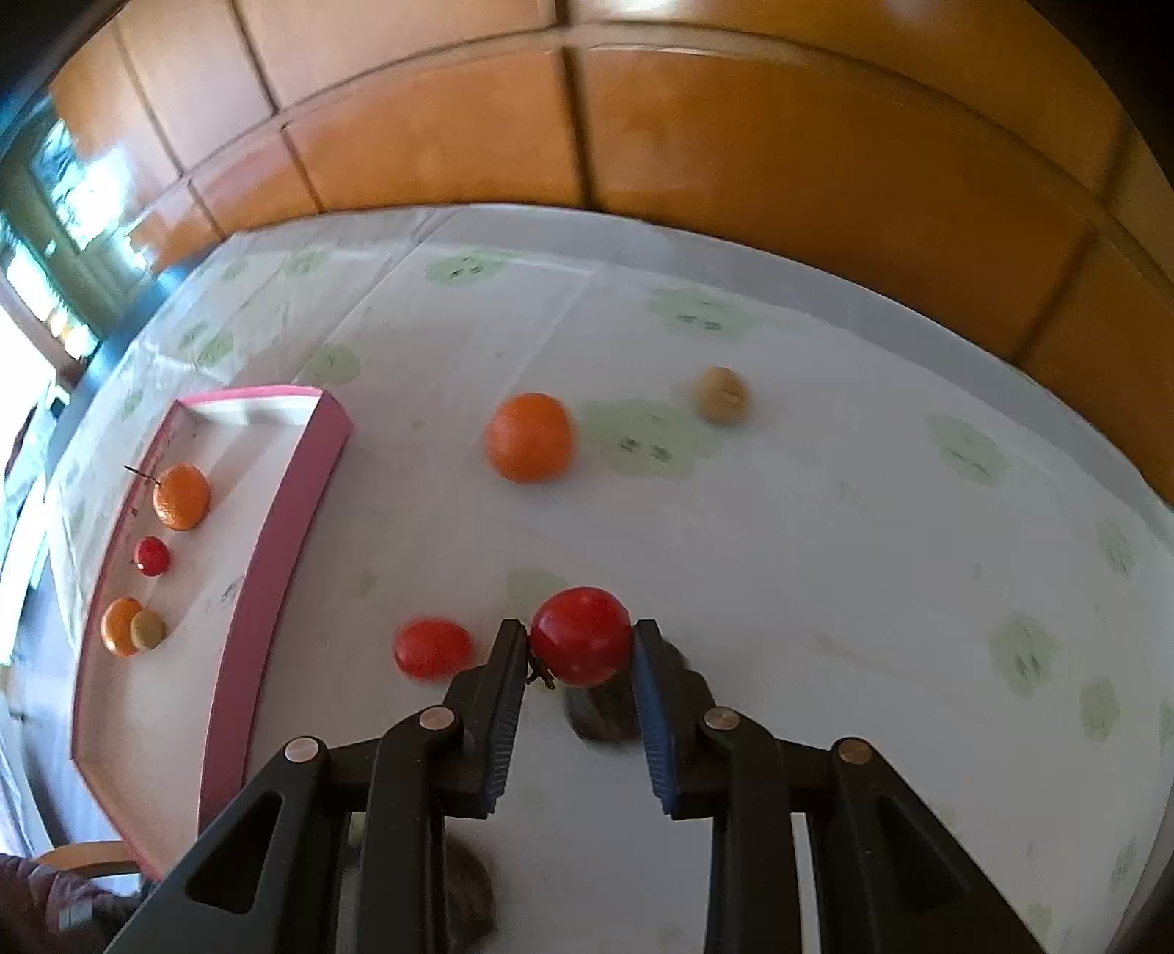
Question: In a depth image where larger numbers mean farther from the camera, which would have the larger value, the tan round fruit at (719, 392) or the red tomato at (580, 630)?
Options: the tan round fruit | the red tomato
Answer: the tan round fruit

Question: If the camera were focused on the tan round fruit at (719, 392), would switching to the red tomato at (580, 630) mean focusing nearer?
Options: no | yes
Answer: yes

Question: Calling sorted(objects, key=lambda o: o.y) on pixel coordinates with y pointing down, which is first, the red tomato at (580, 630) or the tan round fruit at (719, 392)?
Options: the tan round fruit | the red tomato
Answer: the tan round fruit

